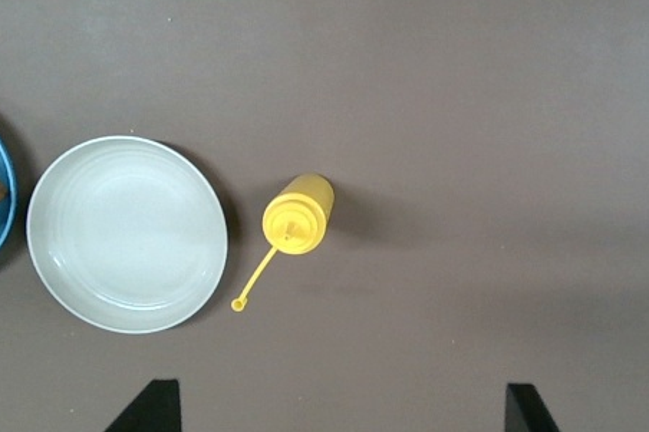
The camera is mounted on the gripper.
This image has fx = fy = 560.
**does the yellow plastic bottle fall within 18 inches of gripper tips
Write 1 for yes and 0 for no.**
1

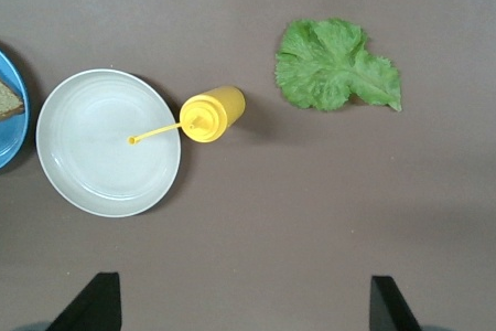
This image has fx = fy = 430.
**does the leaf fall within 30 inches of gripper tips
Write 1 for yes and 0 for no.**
1

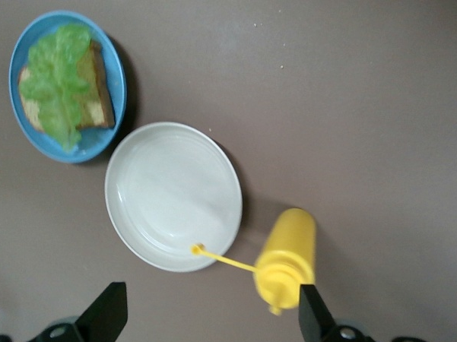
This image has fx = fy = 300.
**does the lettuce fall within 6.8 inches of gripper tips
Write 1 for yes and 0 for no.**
0

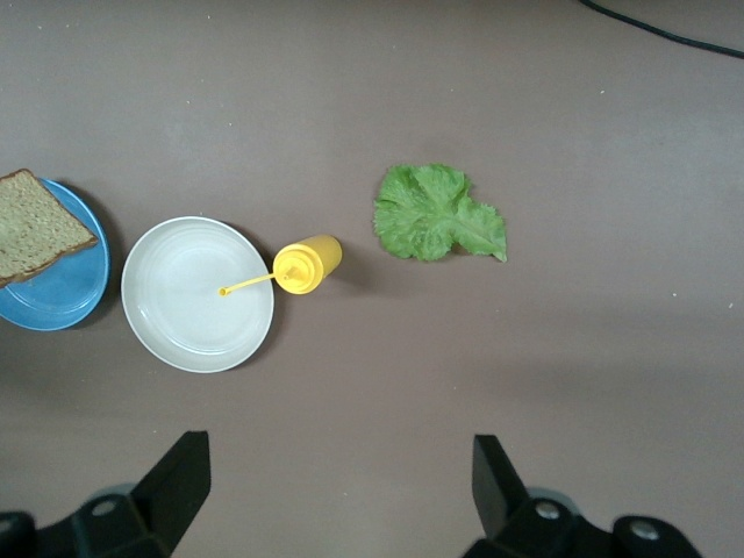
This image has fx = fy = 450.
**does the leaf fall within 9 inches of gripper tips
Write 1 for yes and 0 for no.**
0

